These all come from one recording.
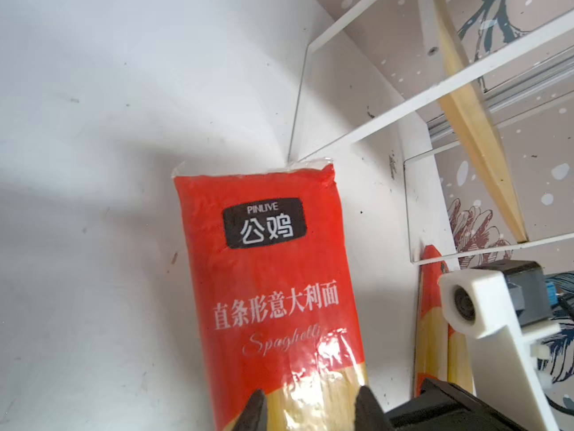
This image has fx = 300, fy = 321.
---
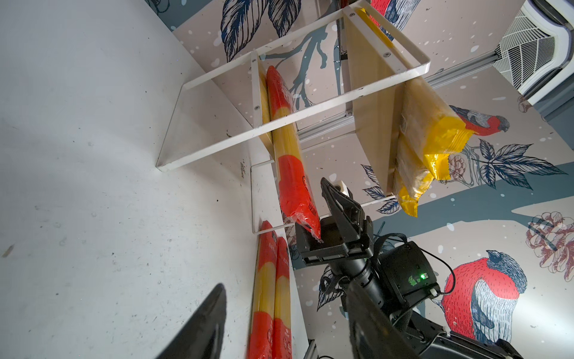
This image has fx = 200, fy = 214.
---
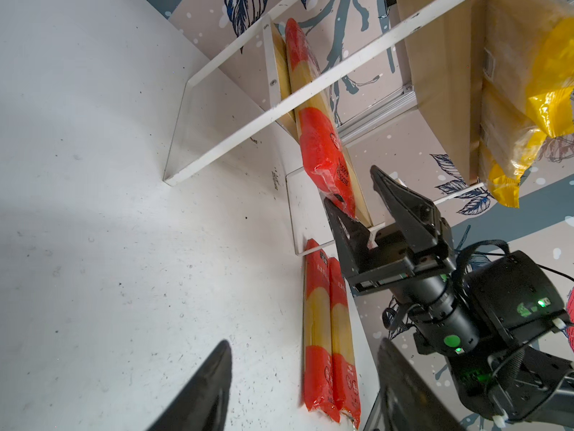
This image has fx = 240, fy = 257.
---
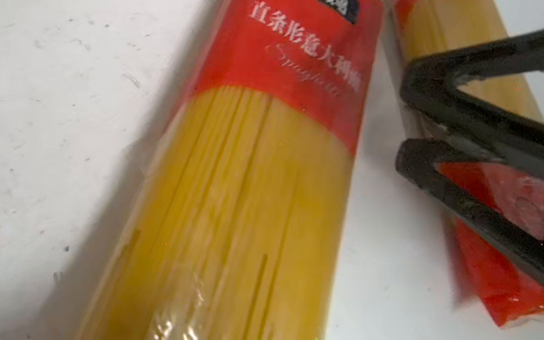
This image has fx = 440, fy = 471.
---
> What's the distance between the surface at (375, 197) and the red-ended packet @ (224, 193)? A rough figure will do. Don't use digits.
Ten centimetres.
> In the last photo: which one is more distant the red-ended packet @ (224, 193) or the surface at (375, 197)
The surface at (375, 197).
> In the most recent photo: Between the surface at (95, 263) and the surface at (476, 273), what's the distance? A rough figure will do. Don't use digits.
Eighteen centimetres.
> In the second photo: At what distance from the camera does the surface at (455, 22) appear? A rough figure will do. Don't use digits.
Sixty-three centimetres.
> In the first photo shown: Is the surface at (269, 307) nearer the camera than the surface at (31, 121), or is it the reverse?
The surface at (269, 307).
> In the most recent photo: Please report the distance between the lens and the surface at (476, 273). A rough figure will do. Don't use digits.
Twenty-four centimetres.
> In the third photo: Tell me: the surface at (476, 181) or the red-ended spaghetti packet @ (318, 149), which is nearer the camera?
The red-ended spaghetti packet @ (318, 149).
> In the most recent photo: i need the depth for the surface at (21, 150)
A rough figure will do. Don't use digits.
Fourteen centimetres.
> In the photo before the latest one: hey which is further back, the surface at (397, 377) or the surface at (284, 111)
The surface at (284, 111).
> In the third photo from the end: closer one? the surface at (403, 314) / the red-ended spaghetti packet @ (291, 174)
The red-ended spaghetti packet @ (291, 174).
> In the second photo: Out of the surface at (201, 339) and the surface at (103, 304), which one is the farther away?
The surface at (103, 304).
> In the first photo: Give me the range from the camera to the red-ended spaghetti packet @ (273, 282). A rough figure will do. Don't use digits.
Fifteen centimetres.
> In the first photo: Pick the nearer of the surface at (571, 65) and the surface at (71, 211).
The surface at (71, 211).
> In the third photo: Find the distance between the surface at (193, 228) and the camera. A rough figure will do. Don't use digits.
Thirty centimetres.
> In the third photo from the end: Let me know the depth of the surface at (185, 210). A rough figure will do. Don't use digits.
Thirty-one centimetres.
